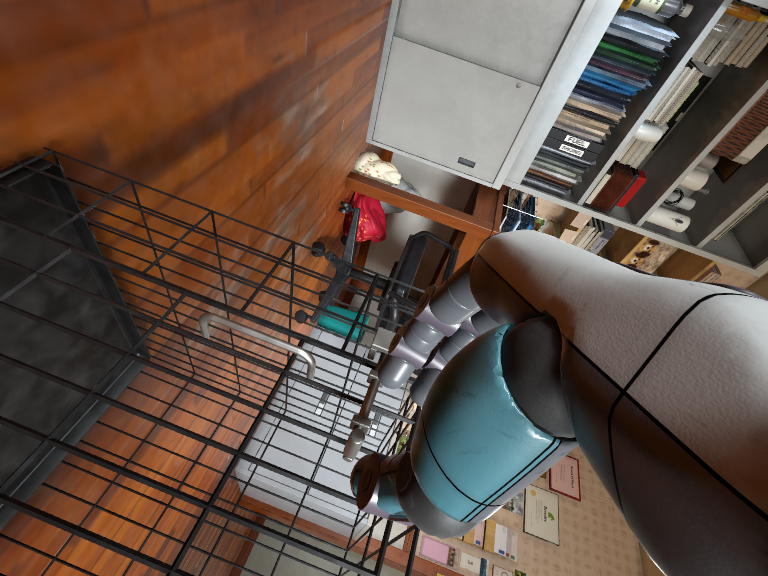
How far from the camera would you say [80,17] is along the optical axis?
1.353ft

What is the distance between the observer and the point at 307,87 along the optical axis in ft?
3.366

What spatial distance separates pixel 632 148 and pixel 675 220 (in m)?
0.421

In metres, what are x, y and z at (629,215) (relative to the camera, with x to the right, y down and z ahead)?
(1.284, -0.379, 1.974)

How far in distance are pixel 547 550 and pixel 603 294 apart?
2863 millimetres

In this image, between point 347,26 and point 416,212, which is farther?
point 416,212

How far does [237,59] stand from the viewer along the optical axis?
0.697 metres

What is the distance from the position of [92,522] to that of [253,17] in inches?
41.94

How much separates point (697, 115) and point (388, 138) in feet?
4.627

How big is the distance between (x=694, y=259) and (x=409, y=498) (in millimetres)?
2676

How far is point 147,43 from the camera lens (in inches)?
19.84

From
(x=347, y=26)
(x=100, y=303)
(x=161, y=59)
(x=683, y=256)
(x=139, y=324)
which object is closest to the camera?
(x=161, y=59)

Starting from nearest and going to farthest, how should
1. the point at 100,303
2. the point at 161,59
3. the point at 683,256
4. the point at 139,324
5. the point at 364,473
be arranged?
the point at 364,473
the point at 161,59
the point at 100,303
the point at 139,324
the point at 683,256

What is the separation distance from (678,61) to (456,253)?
3.580ft

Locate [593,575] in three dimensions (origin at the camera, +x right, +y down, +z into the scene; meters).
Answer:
(1.245, 1.708, 2.243)

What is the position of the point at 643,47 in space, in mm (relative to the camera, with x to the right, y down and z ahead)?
(988, -916, 1438)

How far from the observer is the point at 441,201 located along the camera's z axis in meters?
2.554

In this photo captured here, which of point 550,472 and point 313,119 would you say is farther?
point 550,472

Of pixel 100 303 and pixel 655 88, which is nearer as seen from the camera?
pixel 100 303

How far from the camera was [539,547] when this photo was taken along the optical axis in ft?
7.478

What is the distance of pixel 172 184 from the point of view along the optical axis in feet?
2.137

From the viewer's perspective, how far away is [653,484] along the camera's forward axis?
62mm

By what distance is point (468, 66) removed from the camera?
5.087 feet
